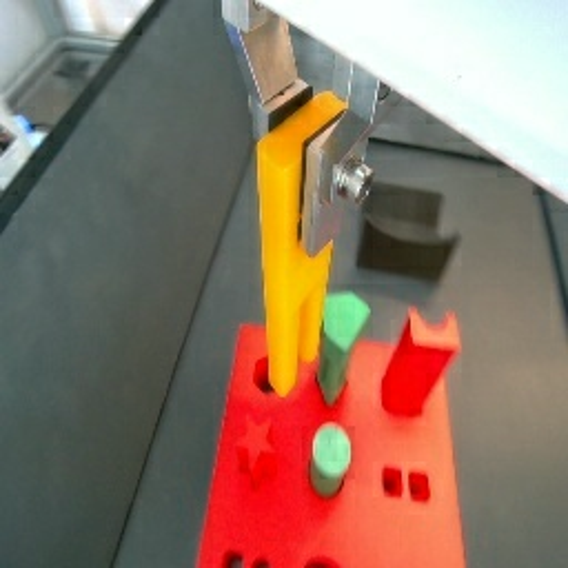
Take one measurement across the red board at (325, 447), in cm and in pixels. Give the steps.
Actual size ≈ 22.8 cm
Opposite edges: (220, 447), (451, 447)
Apparent size = 451 - 220 = 231 px
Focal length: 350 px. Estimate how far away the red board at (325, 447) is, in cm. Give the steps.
Distance = focal length × actual size / apparent size = 350 × 22.8 / 231 = 34.5 cm
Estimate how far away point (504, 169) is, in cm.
59.4
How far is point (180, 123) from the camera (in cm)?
51.4
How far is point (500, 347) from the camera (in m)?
0.444
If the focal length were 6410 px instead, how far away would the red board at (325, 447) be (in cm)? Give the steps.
Distance = focal length × actual size / apparent size = 6410 × 22.8 / 231 = 632.7 cm
